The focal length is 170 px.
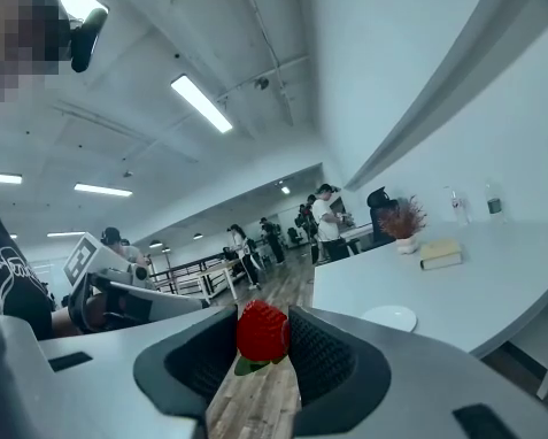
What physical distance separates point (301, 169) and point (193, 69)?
249.3 cm

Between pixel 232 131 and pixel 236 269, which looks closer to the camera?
pixel 232 131

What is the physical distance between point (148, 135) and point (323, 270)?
11.135ft

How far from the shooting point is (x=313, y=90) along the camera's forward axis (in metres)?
2.347

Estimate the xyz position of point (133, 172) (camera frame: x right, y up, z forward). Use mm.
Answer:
(-3380, 1158, 3424)

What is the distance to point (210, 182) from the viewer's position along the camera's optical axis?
3799 millimetres

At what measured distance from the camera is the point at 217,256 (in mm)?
4454

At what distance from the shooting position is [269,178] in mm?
3537

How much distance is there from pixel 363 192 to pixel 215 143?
3.112 metres

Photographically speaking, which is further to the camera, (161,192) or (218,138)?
(161,192)

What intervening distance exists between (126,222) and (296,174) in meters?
5.162

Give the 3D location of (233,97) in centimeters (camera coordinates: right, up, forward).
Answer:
(-58.2, 184.2, 226.5)

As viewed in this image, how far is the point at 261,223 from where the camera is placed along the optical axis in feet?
15.689

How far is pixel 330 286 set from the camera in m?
0.756

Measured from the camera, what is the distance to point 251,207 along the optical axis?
4.839m

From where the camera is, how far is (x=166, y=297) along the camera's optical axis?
0.130m

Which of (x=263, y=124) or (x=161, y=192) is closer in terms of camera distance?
(x=263, y=124)

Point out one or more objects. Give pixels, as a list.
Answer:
- strawberry [262,329]
